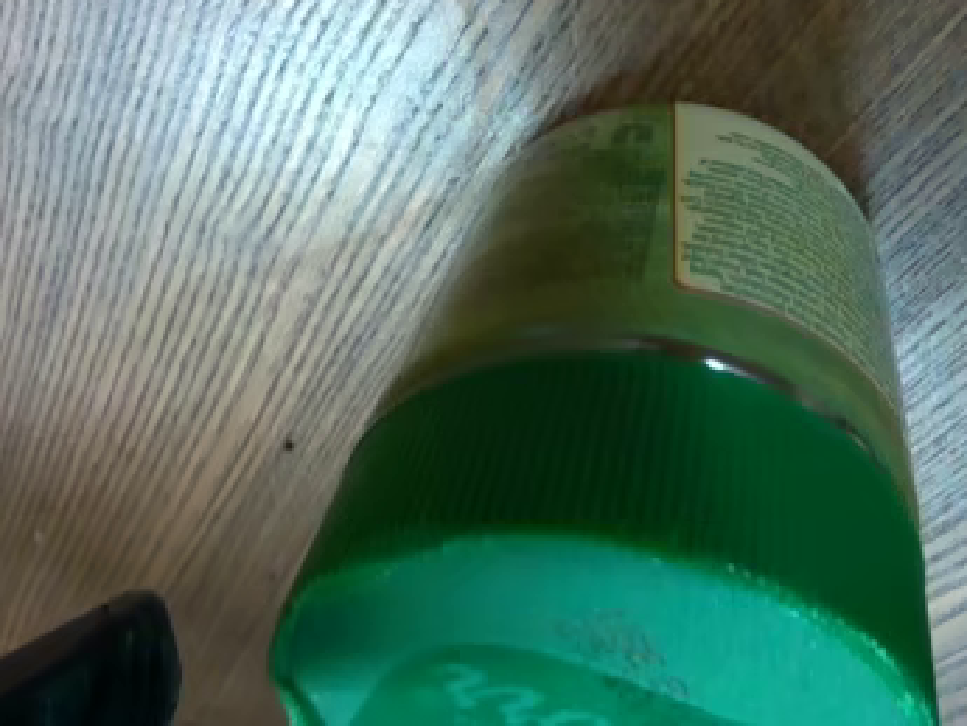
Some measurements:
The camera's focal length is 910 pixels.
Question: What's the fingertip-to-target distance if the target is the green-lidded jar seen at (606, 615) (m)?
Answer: 0.021 meters

